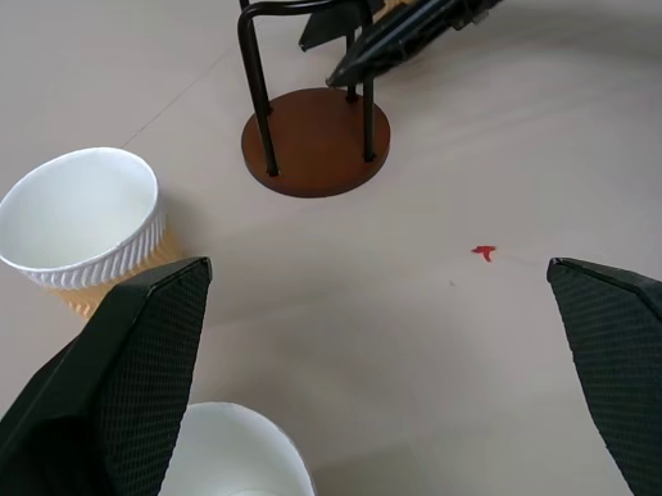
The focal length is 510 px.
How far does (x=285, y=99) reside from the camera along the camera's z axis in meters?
0.380

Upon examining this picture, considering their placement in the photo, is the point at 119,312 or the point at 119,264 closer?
the point at 119,312

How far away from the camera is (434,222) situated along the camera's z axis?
30.8cm

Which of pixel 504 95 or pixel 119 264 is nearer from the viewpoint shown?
pixel 119 264

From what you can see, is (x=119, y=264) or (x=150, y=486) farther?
(x=119, y=264)

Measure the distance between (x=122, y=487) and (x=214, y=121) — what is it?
13.66 inches

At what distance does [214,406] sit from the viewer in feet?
0.515

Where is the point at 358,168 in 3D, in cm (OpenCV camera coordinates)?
(1.8, -5.2, 33.1)

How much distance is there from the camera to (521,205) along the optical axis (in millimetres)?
309

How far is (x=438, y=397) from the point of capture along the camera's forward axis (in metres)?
0.244

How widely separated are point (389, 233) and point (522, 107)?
0.486ft

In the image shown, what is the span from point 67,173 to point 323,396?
0.555 feet

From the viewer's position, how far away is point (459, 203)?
315 millimetres

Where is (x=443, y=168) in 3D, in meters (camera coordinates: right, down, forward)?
(0.074, -0.053, 0.334)

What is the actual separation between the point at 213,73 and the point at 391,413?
31.1 centimetres

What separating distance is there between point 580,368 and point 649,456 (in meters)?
0.022

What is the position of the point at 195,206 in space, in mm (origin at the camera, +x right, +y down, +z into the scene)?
(-89, -27, 334)

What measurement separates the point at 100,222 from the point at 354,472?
0.177 meters

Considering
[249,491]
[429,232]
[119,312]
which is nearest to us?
[119,312]

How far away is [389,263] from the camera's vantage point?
0.293 metres

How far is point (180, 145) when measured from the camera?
37.0cm

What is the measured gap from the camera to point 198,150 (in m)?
0.365

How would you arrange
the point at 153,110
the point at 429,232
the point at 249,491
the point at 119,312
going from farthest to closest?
1. the point at 153,110
2. the point at 429,232
3. the point at 249,491
4. the point at 119,312
